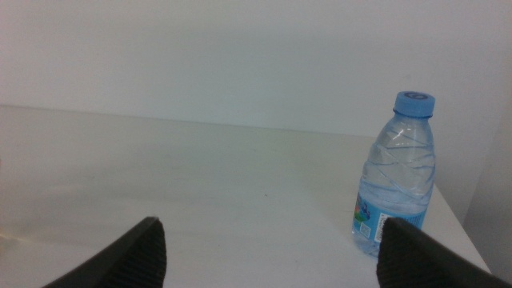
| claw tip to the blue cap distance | 0.23 m |
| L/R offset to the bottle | Right by 0.12 m |
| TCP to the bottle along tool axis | 0.19 m |
